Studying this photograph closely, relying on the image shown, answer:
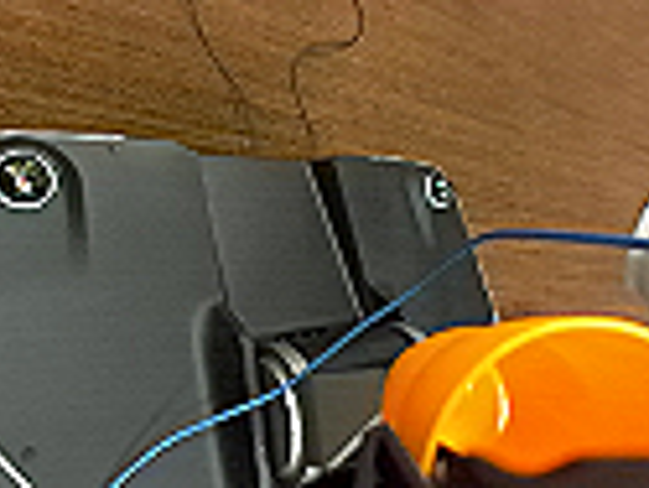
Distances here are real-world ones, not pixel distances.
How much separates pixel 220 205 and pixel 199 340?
0.185 metres

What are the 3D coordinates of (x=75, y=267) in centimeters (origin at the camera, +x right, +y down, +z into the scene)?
(-22.3, 2.1, 41.7)

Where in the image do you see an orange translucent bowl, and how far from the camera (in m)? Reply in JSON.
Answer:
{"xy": [558, 397], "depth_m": 0.178}

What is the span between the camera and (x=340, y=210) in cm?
63.0

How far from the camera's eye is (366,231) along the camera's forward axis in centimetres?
62.6

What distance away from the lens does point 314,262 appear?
1.982 feet

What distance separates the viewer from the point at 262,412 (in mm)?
407

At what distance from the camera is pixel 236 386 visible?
0.437 metres

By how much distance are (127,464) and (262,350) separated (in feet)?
0.467

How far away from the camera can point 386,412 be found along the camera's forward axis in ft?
0.606

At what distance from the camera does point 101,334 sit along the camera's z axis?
16.15 inches

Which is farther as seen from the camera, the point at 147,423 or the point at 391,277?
the point at 391,277

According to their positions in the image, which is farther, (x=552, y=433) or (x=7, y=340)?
(x=7, y=340)

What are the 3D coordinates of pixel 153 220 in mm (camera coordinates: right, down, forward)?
(-170, -23, 465)

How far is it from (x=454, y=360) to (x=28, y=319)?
14.57 inches

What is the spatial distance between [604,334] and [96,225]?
420mm

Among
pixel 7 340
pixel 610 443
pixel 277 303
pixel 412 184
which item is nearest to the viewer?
pixel 610 443

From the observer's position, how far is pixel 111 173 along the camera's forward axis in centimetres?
46.1
